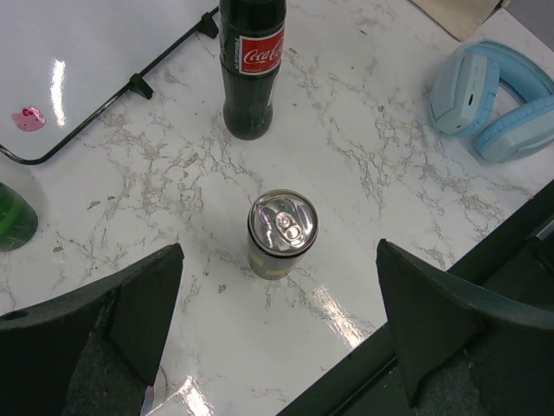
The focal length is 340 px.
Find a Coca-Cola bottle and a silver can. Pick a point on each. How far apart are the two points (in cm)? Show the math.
Coca-Cola bottle: at (253, 23), depth ~ 29.0 cm
Silver can: at (283, 223), depth ~ 26.4 cm
Difference across the image ~ 17.2 cm
Depth difference = 29.0 - 26.4 = 2.6 cm
Total distance = sqrt(difference across the image**2 + depth difference**2) = sqrt(17.2**2 + 2.6**2) = 17.4 cm
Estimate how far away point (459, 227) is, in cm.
44.3
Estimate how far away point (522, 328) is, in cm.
5.8
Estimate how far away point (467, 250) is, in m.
0.433
